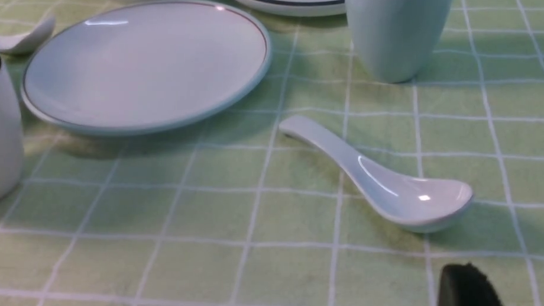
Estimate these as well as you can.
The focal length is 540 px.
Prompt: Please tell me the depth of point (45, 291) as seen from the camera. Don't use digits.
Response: twenty-eight centimetres

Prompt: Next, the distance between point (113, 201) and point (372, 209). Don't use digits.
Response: fifteen centimetres

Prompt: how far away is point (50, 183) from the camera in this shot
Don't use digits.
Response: thirty-four centimetres

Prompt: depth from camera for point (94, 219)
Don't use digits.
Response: thirty-two centimetres

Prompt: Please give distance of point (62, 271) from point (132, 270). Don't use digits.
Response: four centimetres

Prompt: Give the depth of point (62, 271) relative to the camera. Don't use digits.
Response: twenty-nine centimetres

